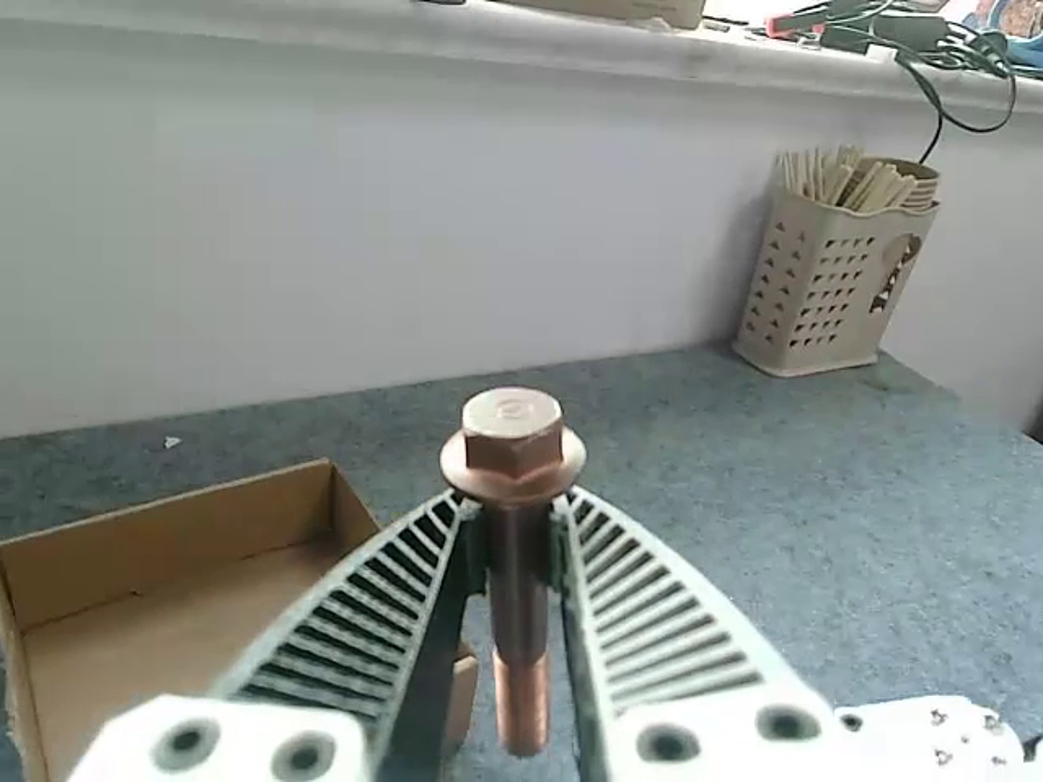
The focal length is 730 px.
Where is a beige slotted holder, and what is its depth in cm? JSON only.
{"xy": [835, 267], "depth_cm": 62.3}
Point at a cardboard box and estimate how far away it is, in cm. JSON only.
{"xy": [132, 603], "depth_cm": 35.5}
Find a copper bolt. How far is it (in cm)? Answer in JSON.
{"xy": [512, 456], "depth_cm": 11.8}
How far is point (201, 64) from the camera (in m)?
0.403
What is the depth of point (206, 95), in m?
0.411
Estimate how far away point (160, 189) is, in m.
0.425
